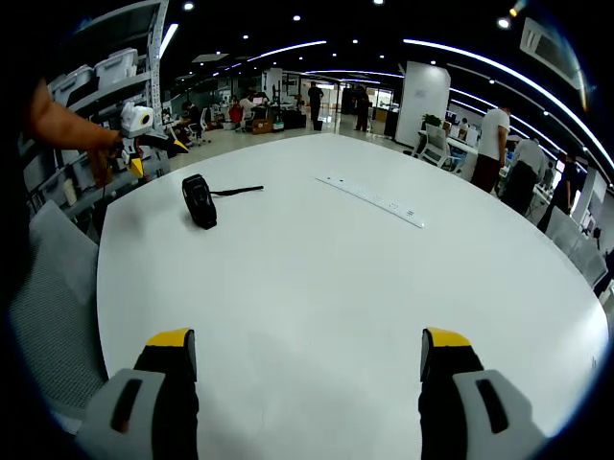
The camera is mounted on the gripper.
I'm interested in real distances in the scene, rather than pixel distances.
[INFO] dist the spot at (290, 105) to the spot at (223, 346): 553.3 centimeters
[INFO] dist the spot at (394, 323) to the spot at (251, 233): 26.1 centimeters
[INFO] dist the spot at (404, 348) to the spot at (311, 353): 10.8 centimeters
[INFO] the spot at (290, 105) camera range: 444.7 centimeters
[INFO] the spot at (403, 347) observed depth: 19.2 centimeters
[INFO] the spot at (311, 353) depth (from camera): 19.0 centimeters
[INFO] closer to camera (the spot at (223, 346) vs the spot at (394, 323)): the spot at (223, 346)
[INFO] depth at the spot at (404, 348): 19.1 centimeters
